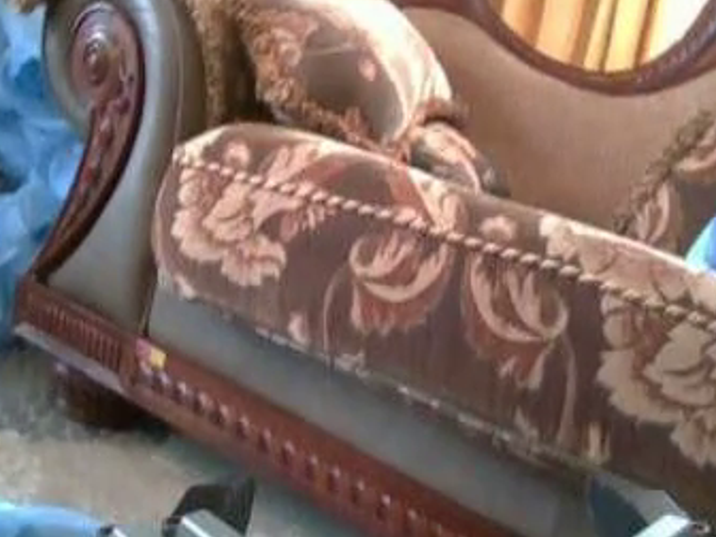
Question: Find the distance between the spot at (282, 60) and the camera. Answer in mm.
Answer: 1103

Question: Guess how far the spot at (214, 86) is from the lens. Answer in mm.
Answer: 1116

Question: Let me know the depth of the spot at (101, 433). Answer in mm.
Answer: 1199

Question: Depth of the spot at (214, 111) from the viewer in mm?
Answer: 1119

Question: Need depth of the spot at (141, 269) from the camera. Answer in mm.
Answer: 1125

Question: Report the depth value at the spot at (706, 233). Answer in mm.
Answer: 1133

